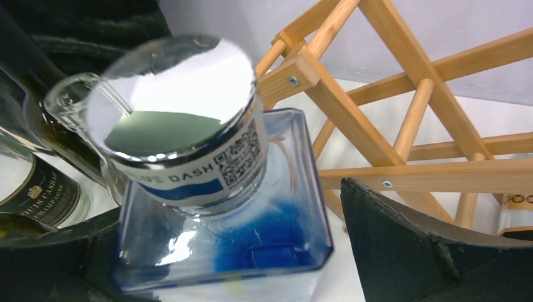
Left of the end effector or right of it, where's the wine bottle at pixel (26, 64)?

It's left for the wine bottle at pixel (26, 64).

For this image, determine the depth of the wine bottle at pixel (26, 64). Use inches.

About 7.3 inches from the camera.

